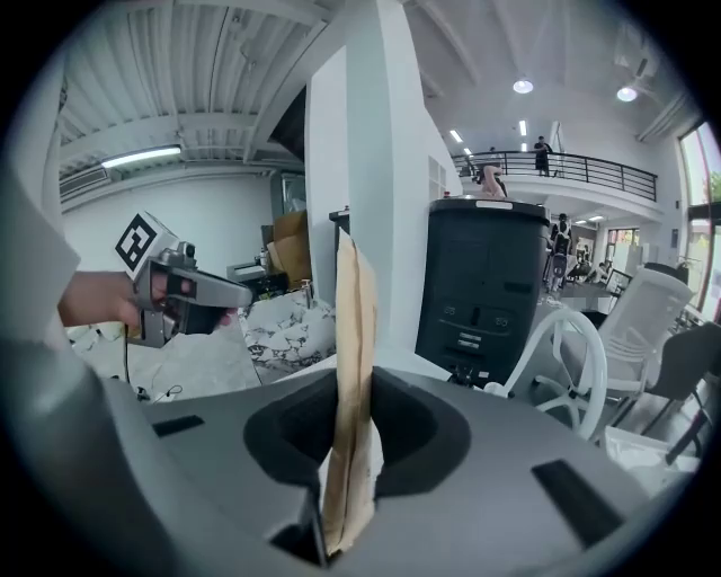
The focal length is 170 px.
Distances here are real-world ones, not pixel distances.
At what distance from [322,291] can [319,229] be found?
0.53m

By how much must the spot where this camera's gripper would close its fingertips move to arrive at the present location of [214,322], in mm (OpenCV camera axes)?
(-189, -3, 79)

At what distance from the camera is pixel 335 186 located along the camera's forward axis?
132.8 centimetres

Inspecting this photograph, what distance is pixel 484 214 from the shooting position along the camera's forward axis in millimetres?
527

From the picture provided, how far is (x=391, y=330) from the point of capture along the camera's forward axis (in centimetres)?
61.8

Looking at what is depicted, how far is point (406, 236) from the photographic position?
0.55 meters

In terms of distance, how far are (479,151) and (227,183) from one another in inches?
281.69

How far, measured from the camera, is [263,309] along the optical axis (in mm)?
953

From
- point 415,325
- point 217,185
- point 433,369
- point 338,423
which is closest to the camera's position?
point 338,423

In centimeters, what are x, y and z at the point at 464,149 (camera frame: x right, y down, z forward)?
(346.3, -452.7, 420.5)

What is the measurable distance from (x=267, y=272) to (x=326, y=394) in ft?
5.61

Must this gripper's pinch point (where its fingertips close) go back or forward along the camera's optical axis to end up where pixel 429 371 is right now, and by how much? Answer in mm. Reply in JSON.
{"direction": "forward", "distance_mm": 359}

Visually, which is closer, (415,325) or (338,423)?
(338,423)

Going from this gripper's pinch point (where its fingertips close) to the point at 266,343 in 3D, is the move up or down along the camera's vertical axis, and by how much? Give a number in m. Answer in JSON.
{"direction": "down", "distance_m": 0.172}

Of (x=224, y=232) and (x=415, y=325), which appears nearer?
(x=415, y=325)

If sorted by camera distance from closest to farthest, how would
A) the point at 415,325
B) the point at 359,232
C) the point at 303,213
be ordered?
the point at 359,232 → the point at 415,325 → the point at 303,213

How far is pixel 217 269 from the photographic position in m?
2.69

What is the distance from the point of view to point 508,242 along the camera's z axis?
1.681 ft

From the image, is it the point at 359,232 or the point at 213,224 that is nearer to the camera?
the point at 359,232

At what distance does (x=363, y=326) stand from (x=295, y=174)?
2.36 m

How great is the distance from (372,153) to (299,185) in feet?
5.96

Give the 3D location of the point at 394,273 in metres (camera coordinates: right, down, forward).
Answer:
(0.113, -0.041, 0.548)

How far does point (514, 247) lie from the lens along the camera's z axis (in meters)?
0.51

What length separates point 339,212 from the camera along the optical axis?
1.02 meters

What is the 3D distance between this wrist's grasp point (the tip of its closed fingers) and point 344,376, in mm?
20

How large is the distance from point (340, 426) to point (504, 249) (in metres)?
0.75

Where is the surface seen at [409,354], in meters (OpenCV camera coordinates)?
(0.166, 0.232, 0.540)
